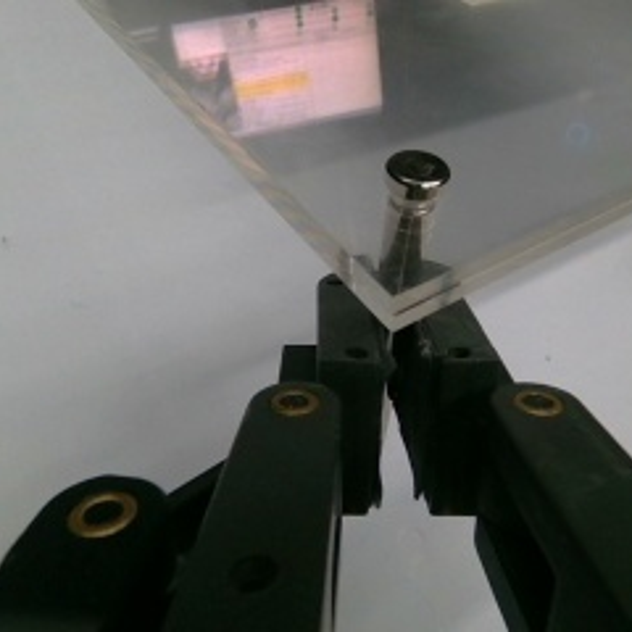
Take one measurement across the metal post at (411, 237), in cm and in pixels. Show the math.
Physical span ≈ 2.3 cm
Edges: (408, 286), (419, 150)
Span in pixels = √((419 - 408)² + (286 - 150)²) = 136 px
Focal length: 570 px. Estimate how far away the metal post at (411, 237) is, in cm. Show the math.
Depth = focal length × physical span / span in pixels = 570 × 2.3 / 136 = 9.6 cm
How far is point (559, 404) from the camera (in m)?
0.076
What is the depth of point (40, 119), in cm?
18.1
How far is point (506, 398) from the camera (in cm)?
7.6
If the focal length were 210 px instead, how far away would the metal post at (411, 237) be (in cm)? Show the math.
Depth = focal length × physical span / span in pixels = 210 × 2.3 / 136 = 3.6 cm
